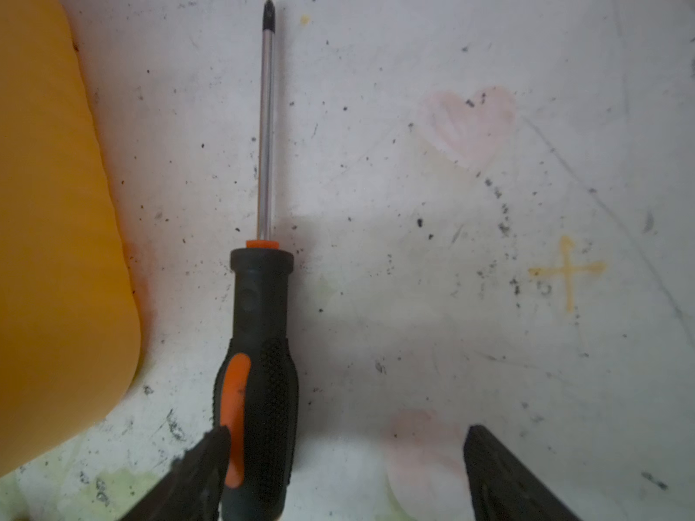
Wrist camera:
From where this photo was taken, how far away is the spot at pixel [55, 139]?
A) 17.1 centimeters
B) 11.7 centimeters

B

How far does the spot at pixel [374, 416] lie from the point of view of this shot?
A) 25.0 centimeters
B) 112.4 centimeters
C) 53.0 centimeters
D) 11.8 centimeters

D

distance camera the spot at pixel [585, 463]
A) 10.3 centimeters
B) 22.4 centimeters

A

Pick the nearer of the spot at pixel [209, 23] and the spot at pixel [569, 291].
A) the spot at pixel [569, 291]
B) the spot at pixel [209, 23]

A

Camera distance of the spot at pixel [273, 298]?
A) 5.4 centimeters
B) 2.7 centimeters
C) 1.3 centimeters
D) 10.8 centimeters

D

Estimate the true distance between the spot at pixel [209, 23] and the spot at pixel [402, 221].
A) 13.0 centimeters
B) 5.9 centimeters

A

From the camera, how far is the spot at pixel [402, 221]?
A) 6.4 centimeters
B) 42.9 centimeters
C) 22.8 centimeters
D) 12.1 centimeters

D

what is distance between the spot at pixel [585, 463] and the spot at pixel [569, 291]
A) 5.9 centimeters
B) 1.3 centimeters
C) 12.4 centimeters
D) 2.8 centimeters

A

